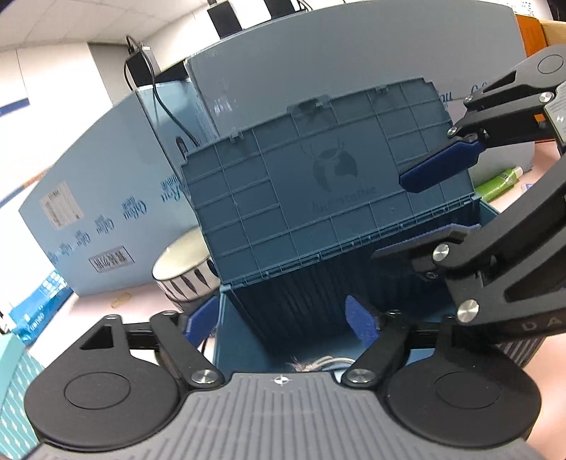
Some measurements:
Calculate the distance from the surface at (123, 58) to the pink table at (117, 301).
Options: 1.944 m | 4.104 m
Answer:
4.104 m
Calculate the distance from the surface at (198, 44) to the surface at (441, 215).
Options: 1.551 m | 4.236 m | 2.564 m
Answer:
4.236 m
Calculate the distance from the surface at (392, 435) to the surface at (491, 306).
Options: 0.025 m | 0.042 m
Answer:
0.042 m
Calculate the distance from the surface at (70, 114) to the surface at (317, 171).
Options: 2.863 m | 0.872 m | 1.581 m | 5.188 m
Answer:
2.863 m
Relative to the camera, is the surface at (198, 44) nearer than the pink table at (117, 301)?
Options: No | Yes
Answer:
No
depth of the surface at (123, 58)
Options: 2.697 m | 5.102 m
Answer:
2.697 m
